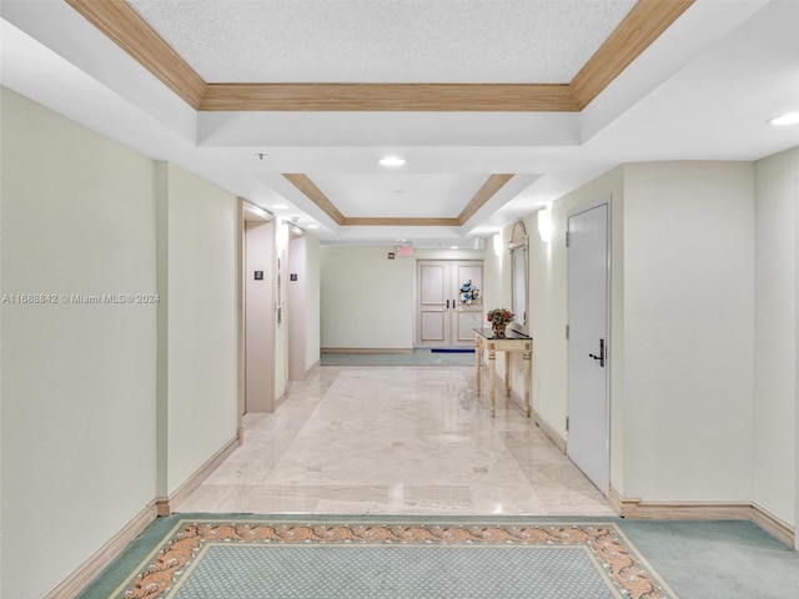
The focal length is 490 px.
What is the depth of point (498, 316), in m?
6.055
